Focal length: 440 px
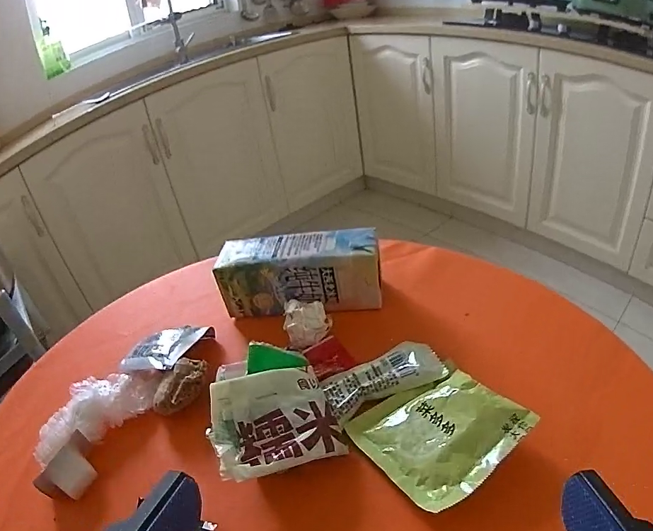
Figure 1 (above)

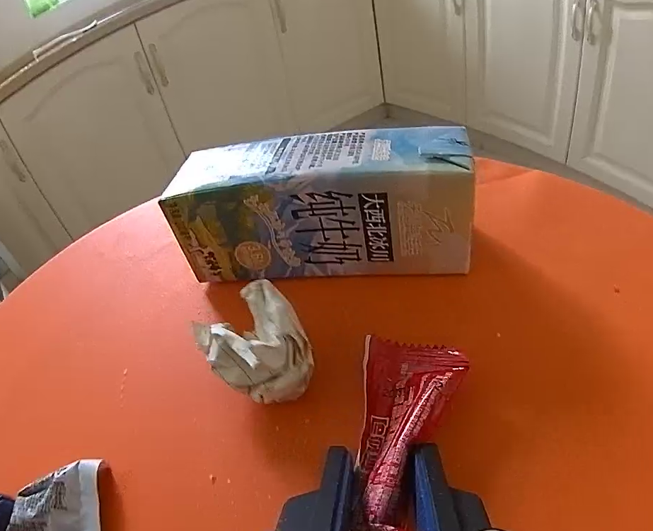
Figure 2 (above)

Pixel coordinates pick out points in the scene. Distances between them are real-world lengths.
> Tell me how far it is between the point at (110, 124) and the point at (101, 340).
46.7 inches
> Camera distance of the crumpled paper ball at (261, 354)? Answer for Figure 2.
5.3 inches
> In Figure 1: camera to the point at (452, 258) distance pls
14.4 inches
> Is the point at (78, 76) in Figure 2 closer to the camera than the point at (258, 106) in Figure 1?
yes
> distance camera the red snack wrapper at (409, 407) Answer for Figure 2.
4.6 inches
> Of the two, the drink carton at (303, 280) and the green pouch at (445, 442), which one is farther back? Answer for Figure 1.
the drink carton
